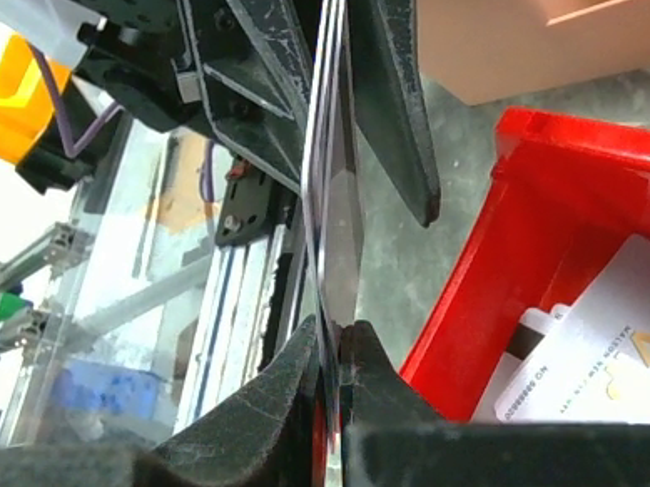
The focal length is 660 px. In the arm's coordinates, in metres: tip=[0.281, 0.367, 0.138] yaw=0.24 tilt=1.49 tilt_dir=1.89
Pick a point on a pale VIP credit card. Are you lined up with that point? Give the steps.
Pale VIP credit card: pixel (604, 365)
Where the gripper would land if lowered straight down: (612, 432)
Error right in the picture ≈ 0.003 m
Error up in the picture ≈ 0.022 m
Picture right, in the arm's axes = (cos(yaw), sin(yaw)) = (cos(0.24), sin(0.24)) = (0.971, 0.238)
Picture up, in the arm's axes = (-sin(yaw), cos(yaw)) = (-0.238, 0.971)
Move = error right · picture right + error up · picture up = 0.003 · (0.971, 0.238) + 0.022 · (-0.238, 0.971) = (-0.002, 0.022) m
New position = tip + move = (0.281, 0.367) + (-0.002, 0.022) = (0.279, 0.389) m
Distance to move = √((-0.002)² + 0.022²) = 0.022 m
Lined up (within 0.02 m)? 0.022 ≥ 0.02, so no
